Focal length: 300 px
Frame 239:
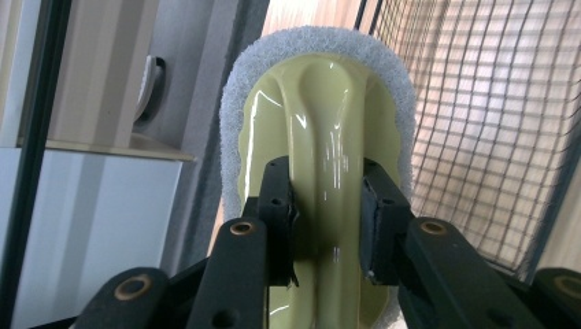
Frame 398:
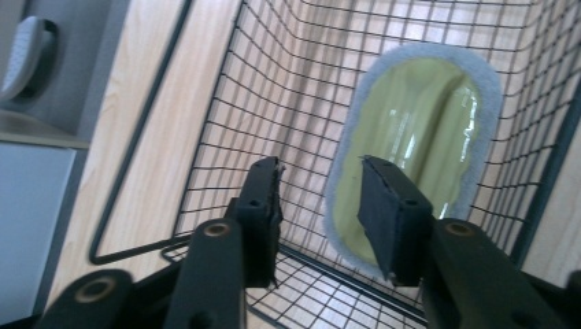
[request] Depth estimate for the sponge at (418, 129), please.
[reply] 15 cm
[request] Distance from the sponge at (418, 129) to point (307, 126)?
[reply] 8 cm
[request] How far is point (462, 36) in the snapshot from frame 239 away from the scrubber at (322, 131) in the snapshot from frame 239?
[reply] 26 cm
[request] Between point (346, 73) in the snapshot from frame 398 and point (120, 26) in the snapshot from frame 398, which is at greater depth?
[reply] point (120, 26) in the snapshot from frame 398
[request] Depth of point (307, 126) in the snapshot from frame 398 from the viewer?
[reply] 22 cm
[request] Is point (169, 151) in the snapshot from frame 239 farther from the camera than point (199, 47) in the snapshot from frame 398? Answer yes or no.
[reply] yes
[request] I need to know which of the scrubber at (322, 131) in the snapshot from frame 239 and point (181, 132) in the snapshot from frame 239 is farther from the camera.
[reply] point (181, 132) in the snapshot from frame 239
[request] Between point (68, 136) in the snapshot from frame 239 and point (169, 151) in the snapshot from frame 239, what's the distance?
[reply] 42 cm
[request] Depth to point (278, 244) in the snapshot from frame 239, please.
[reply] 8 cm
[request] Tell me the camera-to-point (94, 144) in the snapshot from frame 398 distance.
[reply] 32 cm
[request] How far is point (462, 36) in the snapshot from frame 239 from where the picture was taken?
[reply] 27 cm
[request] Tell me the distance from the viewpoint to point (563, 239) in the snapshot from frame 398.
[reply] 16 cm
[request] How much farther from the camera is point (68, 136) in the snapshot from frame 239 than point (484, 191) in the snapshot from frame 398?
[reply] 87 cm
